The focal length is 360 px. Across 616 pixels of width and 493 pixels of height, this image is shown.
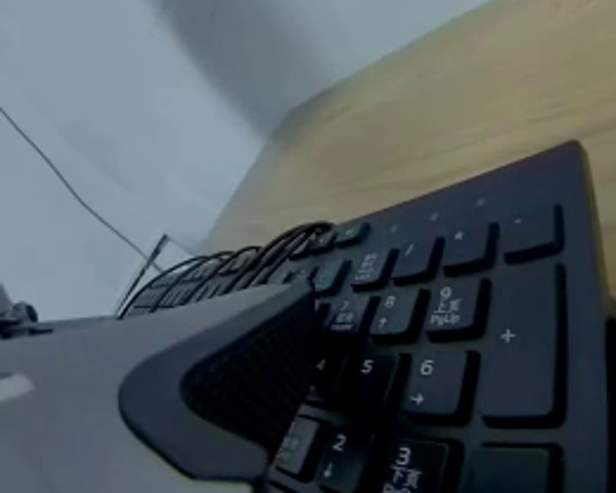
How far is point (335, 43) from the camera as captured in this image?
0.357 metres

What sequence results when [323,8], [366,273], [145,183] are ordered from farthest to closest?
[145,183] > [323,8] > [366,273]

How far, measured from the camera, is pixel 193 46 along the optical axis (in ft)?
1.527

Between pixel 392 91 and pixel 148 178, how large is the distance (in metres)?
0.831

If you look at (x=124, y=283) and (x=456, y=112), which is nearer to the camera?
(x=456, y=112)

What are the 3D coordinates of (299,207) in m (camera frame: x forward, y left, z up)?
(0.321, 0.008, 0.033)

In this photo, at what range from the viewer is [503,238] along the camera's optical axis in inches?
3.63

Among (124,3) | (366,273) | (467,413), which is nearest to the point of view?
(467,413)

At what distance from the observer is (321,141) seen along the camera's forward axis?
363mm

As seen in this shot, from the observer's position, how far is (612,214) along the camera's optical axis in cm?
10.1

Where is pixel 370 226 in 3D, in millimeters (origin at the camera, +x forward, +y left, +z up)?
(132, -22, 7)

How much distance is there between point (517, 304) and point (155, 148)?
0.847 m

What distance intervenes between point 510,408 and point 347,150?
0.261 m

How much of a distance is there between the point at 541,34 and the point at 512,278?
185 mm

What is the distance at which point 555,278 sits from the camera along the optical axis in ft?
0.253

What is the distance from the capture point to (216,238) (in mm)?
456

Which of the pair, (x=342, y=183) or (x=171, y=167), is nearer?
(x=342, y=183)

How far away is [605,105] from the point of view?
11.5cm

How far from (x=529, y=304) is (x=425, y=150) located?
0.156 meters

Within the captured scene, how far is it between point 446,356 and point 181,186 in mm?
927

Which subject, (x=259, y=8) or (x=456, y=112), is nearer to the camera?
(x=456, y=112)

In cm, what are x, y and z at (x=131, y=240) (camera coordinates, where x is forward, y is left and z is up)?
(113.1, 52.8, -0.4)

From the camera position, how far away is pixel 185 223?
1.108m
